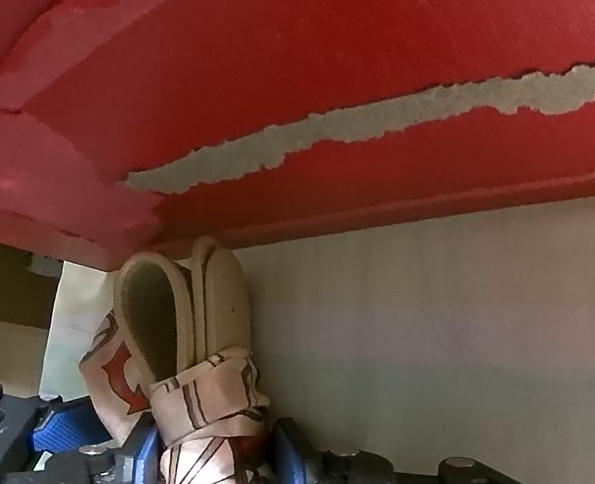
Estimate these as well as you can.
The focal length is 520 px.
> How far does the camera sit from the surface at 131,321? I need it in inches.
around 5.2 inches
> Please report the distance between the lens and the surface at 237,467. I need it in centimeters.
around 11.4 centimeters
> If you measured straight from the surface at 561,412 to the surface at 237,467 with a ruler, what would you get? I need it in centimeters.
around 8.3 centimeters
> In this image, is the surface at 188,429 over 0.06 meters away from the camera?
yes
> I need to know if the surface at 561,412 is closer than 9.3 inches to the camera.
yes
